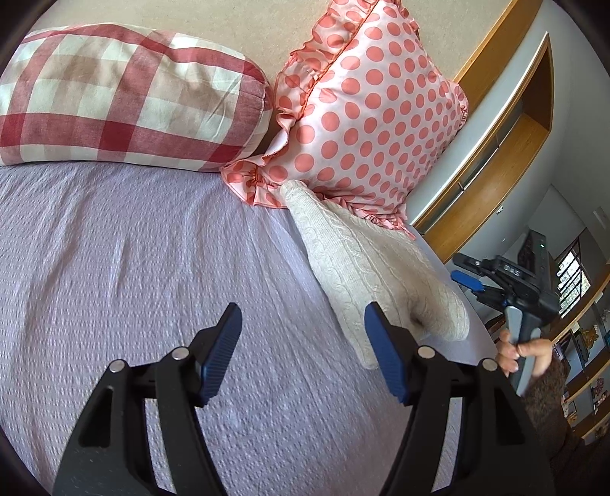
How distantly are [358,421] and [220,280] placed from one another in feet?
0.514

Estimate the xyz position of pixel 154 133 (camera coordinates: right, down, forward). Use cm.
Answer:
(-14.4, -11.4, 17.2)

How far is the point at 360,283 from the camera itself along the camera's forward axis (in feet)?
0.697

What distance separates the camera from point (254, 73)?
20.7cm

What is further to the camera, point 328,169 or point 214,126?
point 328,169

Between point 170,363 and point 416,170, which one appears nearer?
point 170,363

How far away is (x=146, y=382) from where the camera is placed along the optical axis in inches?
2.37

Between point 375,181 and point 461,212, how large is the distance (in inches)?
62.75

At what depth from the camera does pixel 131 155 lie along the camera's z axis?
177 mm

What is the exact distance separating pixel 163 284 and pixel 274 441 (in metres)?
0.128

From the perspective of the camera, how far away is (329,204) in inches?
15.10

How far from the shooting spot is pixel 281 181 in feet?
1.069

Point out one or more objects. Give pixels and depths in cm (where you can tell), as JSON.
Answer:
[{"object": "red checked pillow", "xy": [121, 95]}, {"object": "pink polka-dot ruffled pillow", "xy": [366, 114], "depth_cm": 29.6}]

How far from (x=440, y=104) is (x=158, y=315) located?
542mm

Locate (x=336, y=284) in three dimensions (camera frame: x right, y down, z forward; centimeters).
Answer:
(3.2, 3.1, 22.1)

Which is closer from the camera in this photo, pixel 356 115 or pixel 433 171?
pixel 356 115

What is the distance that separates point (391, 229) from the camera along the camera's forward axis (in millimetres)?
516

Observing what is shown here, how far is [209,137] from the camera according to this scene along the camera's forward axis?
209 mm
